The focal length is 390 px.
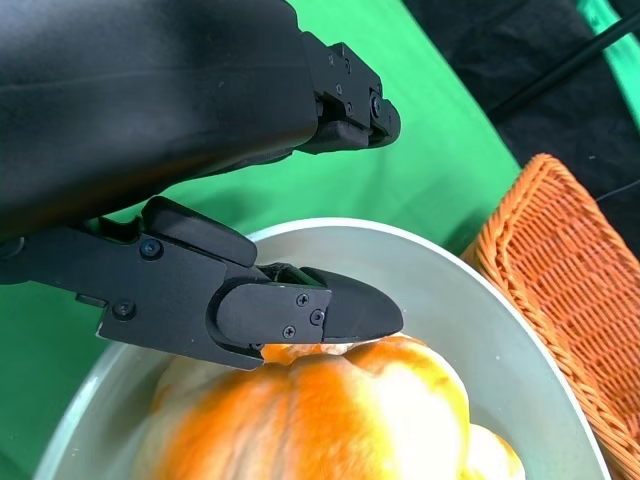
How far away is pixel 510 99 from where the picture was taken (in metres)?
0.73

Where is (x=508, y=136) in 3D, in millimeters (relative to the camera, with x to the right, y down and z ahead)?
(357, -205, 766)

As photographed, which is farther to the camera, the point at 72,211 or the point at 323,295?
the point at 323,295

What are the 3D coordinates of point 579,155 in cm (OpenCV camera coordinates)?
(46.0, -15.5, 70.7)

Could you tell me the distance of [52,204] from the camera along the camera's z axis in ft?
0.20

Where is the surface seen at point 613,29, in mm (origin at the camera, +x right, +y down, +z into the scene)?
(441, -325, 597)

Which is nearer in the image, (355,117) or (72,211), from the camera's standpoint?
(72,211)

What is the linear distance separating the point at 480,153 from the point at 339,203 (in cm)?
23.5

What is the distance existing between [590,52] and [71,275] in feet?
2.57

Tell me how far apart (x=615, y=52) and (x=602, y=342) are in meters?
0.56

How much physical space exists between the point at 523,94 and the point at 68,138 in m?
0.81

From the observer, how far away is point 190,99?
0.240 ft

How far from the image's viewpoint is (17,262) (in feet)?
0.25

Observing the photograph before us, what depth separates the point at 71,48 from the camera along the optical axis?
60 millimetres

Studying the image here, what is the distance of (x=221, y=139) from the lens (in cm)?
7.9

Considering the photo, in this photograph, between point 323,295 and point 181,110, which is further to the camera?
point 323,295

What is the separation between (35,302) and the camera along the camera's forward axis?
167 millimetres

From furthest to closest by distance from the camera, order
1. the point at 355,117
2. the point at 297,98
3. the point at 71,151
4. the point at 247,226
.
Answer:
the point at 247,226
the point at 355,117
the point at 297,98
the point at 71,151

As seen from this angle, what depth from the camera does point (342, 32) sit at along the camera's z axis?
39.1 centimetres

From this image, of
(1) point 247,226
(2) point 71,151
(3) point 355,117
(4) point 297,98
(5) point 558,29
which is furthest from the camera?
(5) point 558,29

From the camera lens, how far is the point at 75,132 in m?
0.06

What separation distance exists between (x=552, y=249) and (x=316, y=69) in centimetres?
31.1
